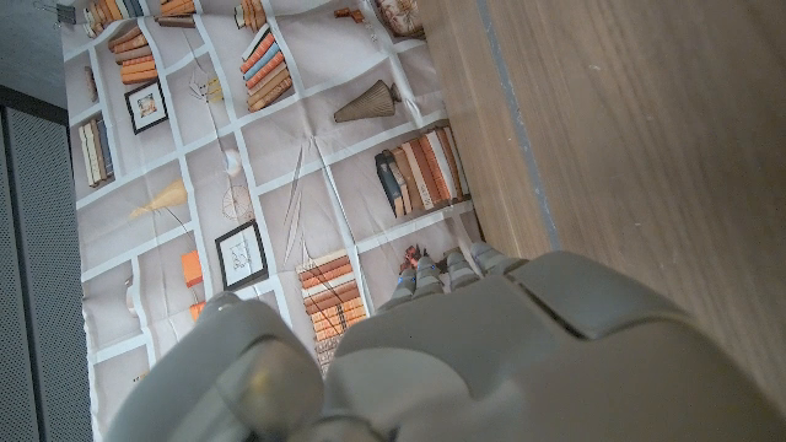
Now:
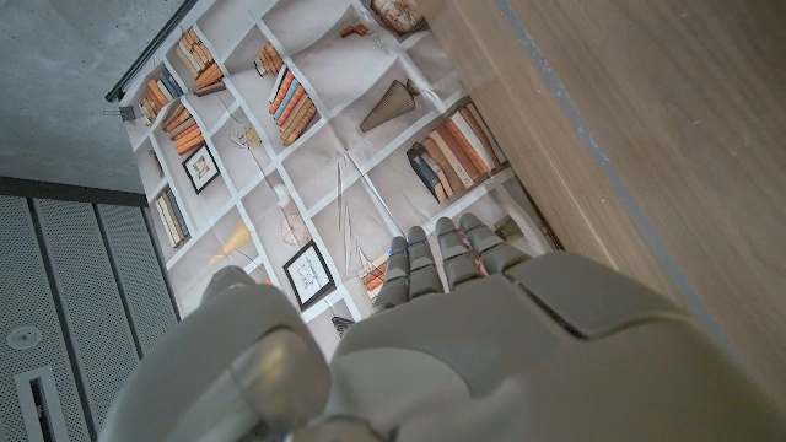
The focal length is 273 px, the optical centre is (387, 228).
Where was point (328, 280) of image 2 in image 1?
[262, 267]
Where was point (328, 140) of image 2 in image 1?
[297, 119]
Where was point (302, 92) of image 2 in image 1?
[281, 60]
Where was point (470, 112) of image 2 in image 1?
[446, 136]
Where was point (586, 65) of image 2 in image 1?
[554, 131]
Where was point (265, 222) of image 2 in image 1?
[207, 187]
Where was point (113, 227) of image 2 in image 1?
[24, 141]
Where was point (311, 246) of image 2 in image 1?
[251, 225]
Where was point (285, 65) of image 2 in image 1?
[268, 25]
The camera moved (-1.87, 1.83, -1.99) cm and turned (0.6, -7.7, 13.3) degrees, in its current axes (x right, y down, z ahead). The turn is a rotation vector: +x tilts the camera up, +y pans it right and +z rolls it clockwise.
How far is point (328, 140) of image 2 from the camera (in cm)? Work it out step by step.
In image 1: (297, 119)
Lens distortion: small, but non-square pixels can throw off triangulation
Depth by eye ≈ 59.3 cm
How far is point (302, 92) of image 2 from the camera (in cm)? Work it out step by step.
In image 1: (281, 60)
Lens distortion: small, but non-square pixels can throw off triangulation
Depth by eye ≈ 63.0 cm
